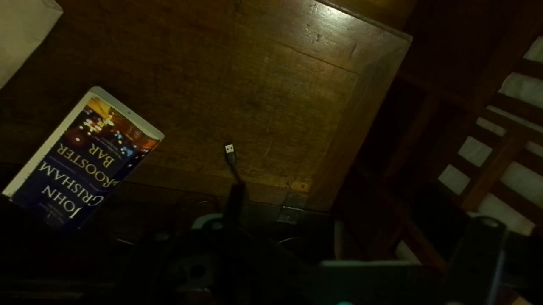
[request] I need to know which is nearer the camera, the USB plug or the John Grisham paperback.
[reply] The John Grisham paperback.
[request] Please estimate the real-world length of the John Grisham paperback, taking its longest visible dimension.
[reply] 198 millimetres.
